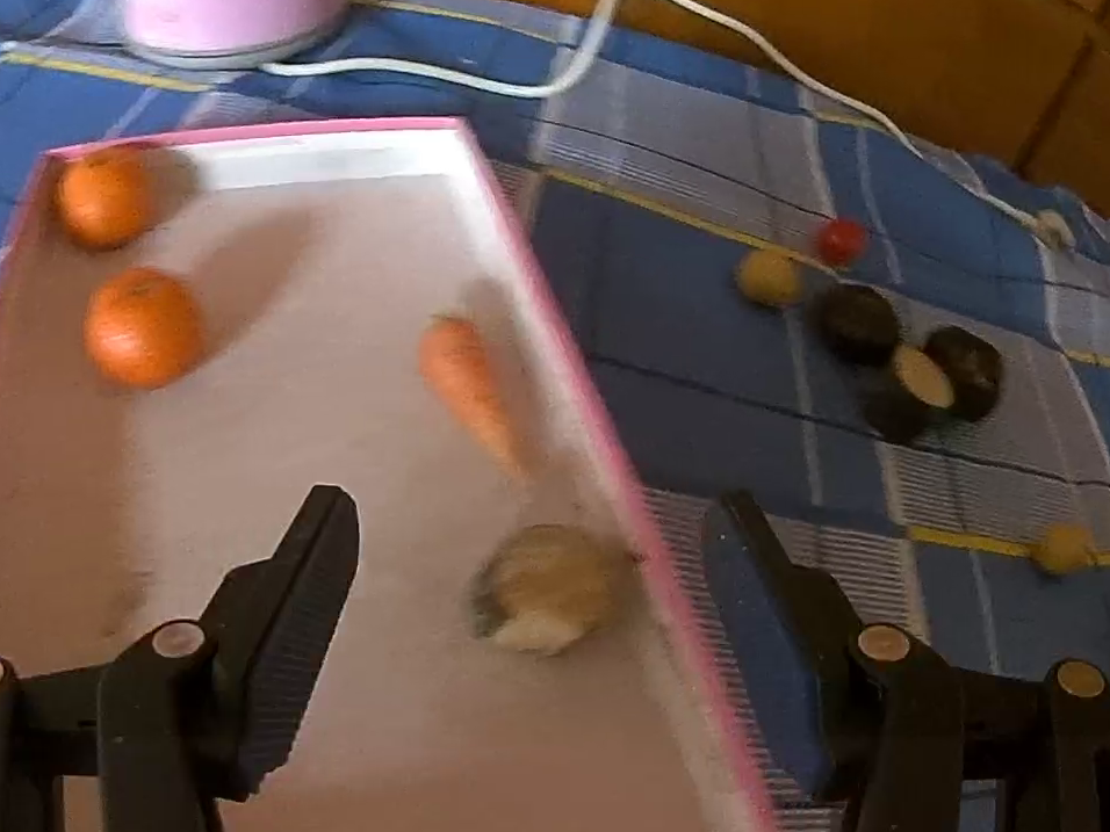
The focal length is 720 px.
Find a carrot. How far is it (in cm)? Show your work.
Position in the image: (473, 388)
Edges: (431, 320), (517, 476)
Span in pixels = sqrt((517 - 431)^2 + (476 - 320)^2) = 178 px
True span ≈ 5.9 cm
Distance = focal length * true span / span in pixels = 720 * 5.9 / 178 = 23.9 cm
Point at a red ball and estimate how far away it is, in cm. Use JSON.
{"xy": [842, 237], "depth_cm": 35.2}
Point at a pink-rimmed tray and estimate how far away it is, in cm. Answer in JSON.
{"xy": [379, 276], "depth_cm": 27.3}
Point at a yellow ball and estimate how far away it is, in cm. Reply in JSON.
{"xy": [766, 277], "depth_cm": 31.2}
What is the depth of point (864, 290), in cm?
31.5
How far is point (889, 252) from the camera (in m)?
0.38
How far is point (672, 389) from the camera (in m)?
0.27
